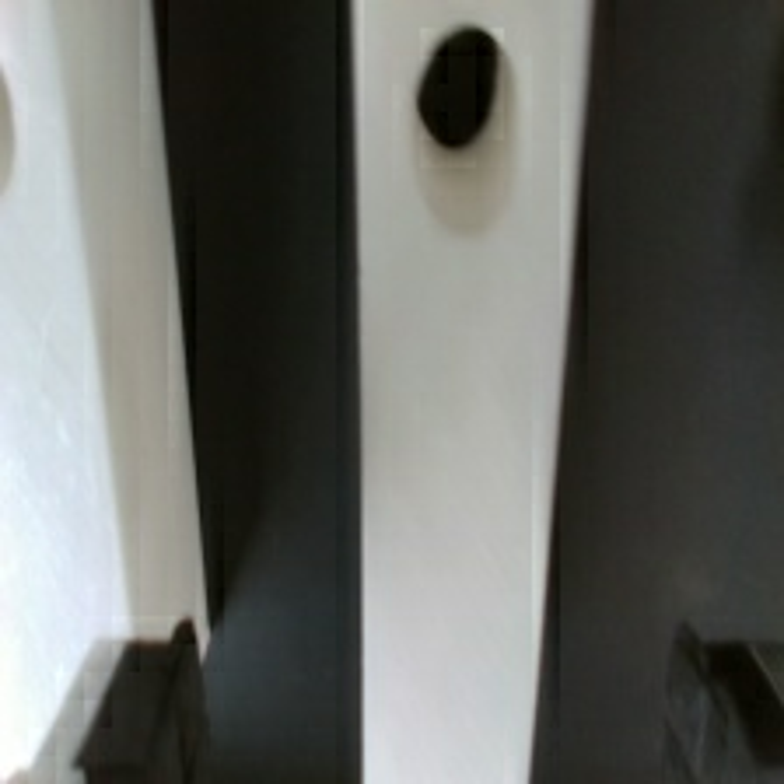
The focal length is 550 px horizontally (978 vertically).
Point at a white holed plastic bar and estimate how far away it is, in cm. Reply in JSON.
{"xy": [467, 253], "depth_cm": 8.1}
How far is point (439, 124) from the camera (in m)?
0.10
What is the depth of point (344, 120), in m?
0.10
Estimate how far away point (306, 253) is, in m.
0.11
